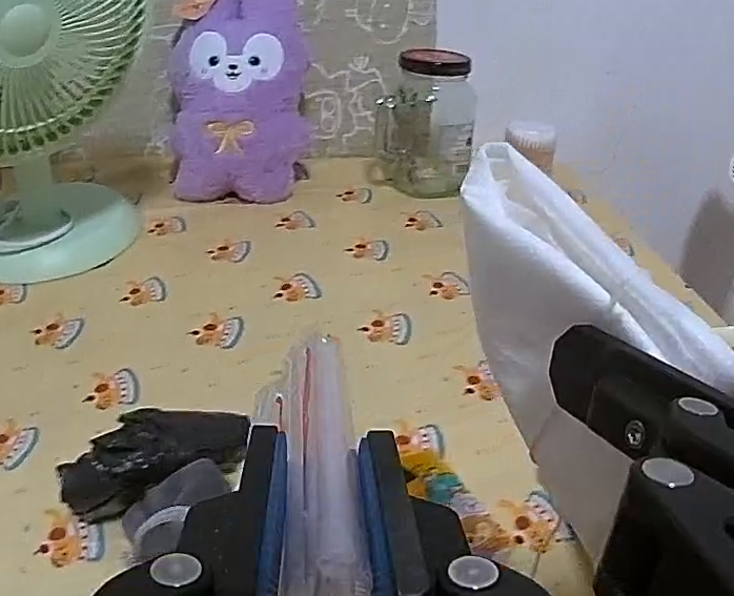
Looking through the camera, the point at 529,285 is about 0.147 m away.
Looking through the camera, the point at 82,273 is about 0.494 m away.
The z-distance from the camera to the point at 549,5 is 0.684 m.
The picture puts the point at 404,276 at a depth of 0.515 m.
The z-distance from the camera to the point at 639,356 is 0.115 m.
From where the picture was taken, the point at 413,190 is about 0.654 m away.
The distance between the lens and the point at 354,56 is 0.678 m.
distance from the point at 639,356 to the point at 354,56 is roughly 0.631 m
